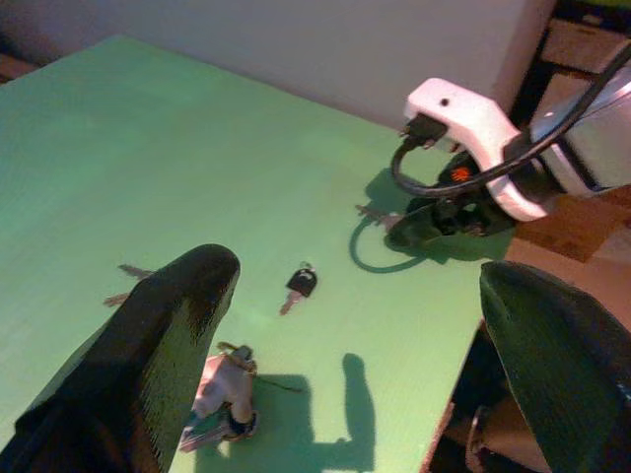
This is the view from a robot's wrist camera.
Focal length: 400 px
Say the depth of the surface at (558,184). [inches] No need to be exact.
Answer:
9in
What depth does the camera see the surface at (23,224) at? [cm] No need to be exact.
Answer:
34cm
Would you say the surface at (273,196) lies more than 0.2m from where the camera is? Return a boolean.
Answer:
True
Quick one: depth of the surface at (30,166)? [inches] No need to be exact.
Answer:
15in
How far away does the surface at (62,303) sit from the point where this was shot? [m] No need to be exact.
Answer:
0.29m
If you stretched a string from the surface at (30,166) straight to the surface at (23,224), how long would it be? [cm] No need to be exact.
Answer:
8cm
